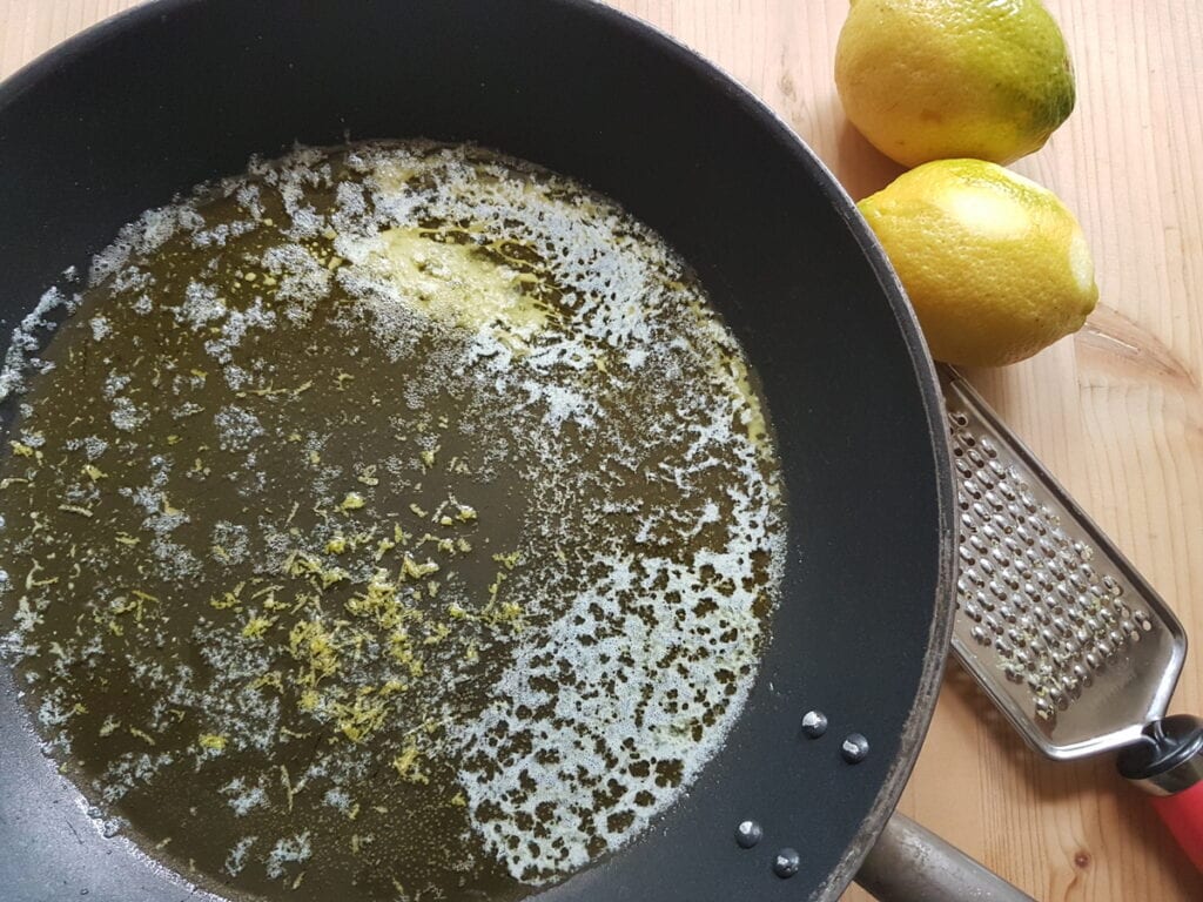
How big is the grater grating surface at (1049, 599) along its longest side, in inches? A rough figure will do.
Answer:
5
Am I right that the grater grating surface at (1049, 599) is wider than 5 inches? True or false?
Answer:
false
